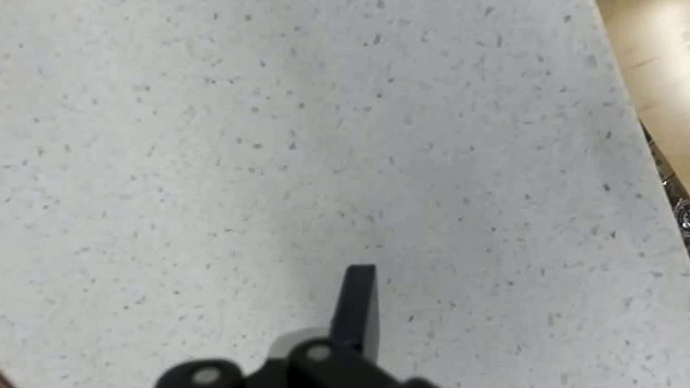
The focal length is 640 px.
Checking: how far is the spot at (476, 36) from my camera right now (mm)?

218 mm

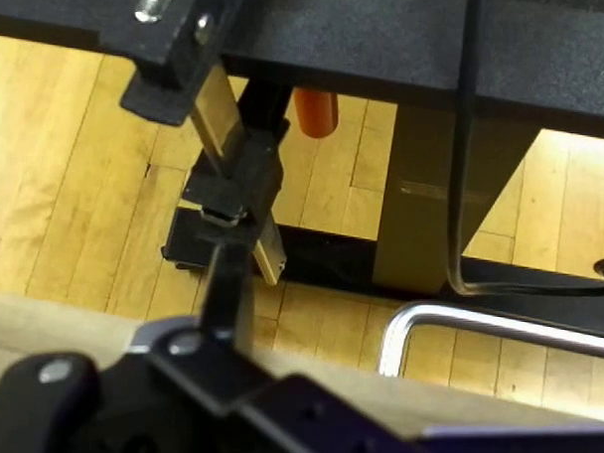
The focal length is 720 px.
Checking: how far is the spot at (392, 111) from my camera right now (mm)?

1054 mm

